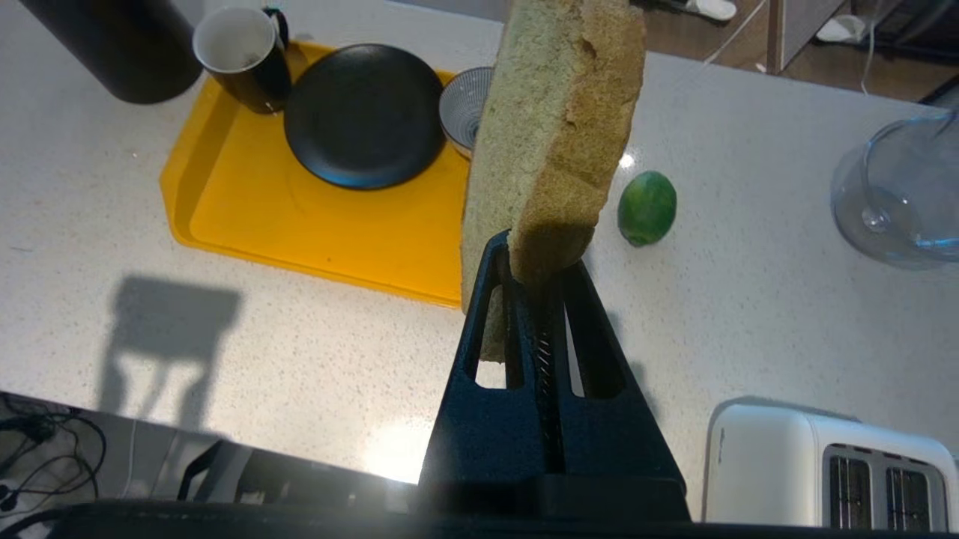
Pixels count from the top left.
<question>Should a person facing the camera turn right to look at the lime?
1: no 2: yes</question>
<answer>1: no</answer>
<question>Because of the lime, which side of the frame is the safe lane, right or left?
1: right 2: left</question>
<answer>2: left</answer>
